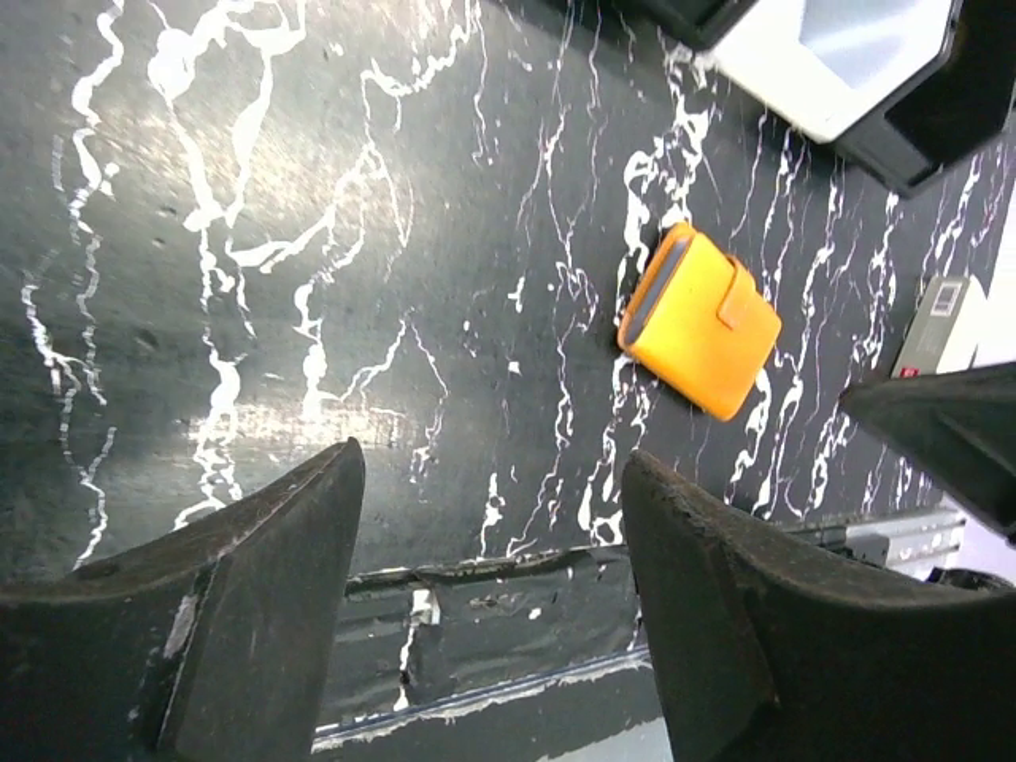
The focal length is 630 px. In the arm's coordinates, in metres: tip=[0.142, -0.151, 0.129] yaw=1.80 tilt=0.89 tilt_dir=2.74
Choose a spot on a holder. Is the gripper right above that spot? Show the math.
Holder: pixel (702, 324)
Spot straight below the gripper: (315, 386)
Error right in the picture ≈ 0.208 m
Error up in the picture ≈ 0.015 m
Picture right, in the arm's axes = (cos(yaw), sin(yaw)) = (cos(1.80), sin(1.80)) = (-0.227, 0.974)
Picture up, in the arm's axes = (-sin(yaw), cos(yaw)) = (-0.974, -0.227)
Move = error right * picture right + error up * picture up = 0.208 * (-0.227, 0.974) + 0.015 * (-0.974, -0.227) = (-0.062, 0.199) m
Goal = tip + move = (0.142, -0.151) + (-0.062, 0.199) = (0.080, 0.048) m
Distance to move = sqrt((-0.062)^2 + 0.199^2) = 0.208 m
Lined up (within 0.02 m)? 0.208 >= 0.02, so no
